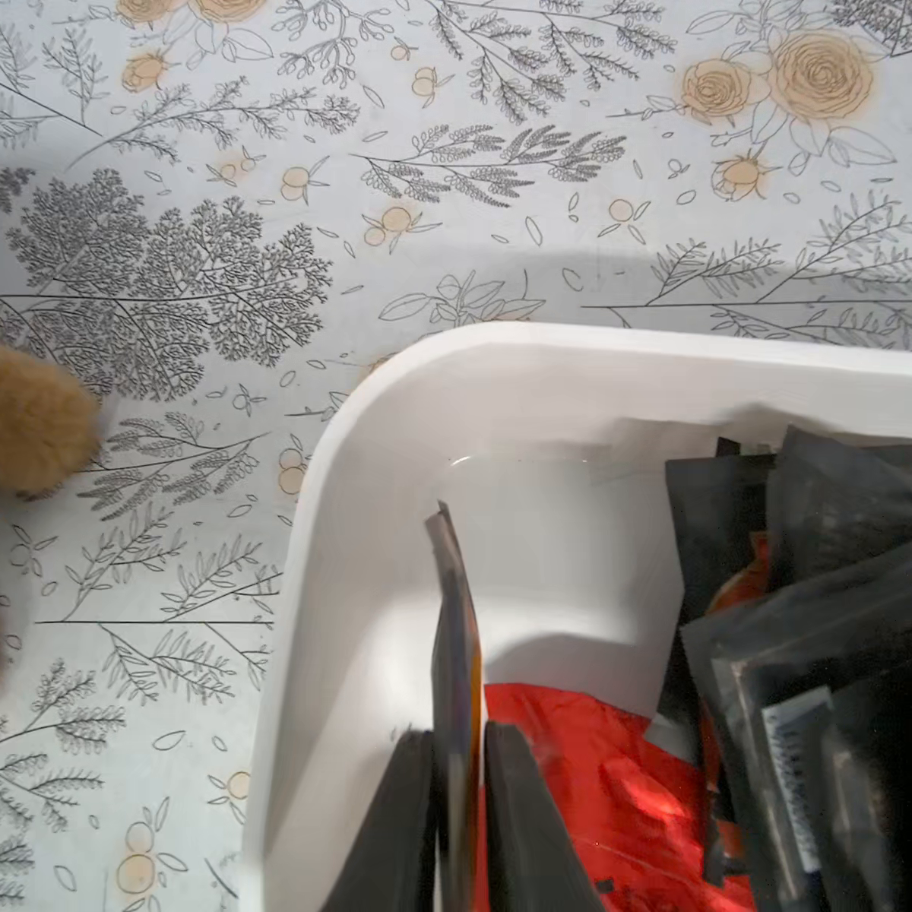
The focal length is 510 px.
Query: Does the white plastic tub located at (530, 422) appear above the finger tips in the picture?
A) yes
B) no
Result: A
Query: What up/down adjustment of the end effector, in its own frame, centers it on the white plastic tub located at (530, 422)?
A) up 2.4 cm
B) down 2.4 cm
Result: A
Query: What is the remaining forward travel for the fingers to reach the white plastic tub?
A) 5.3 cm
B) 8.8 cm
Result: B
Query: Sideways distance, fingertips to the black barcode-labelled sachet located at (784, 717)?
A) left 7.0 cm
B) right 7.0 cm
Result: B
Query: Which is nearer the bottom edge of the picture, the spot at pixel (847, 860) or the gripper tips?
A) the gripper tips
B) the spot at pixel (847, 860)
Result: B
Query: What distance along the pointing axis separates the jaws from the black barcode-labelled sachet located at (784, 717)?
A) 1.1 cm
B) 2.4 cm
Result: A
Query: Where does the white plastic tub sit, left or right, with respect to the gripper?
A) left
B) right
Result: B
